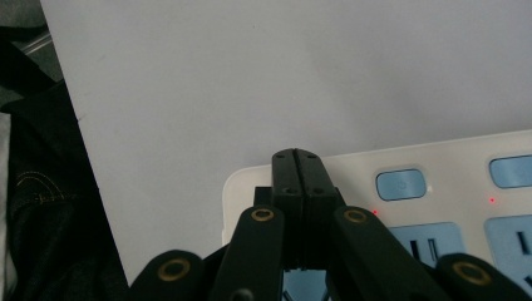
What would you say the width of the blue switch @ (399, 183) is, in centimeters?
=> approx. 1.1 centimeters
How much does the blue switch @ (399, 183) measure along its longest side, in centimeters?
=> approx. 1.8 centimeters
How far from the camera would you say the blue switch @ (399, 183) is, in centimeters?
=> approx. 10.8 centimeters
